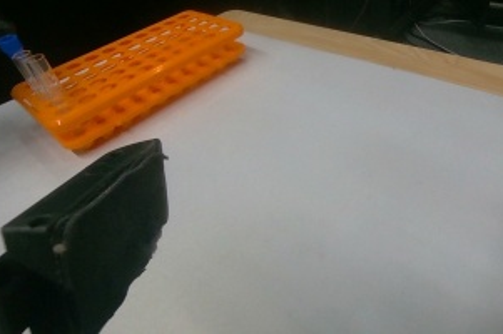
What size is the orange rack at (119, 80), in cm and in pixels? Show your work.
Real size ≈ 23.5 cm
Edges: (39, 123), (241, 31)
Size in pixels = √((241 - 39)² + (123 - 31)²) = 222 px
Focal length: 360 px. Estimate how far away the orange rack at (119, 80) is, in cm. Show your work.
Distance from the camera = focal length × real size / size in pixels = 360 × 23.5 / 222 = 38.1 cm
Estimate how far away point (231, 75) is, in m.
0.454
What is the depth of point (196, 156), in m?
0.343
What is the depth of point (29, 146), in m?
0.385
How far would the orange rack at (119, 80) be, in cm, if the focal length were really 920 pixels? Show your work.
Distance from the camera = focal length × real size / size in pixels = 920 × 23.5 / 222 = 97.4 cm
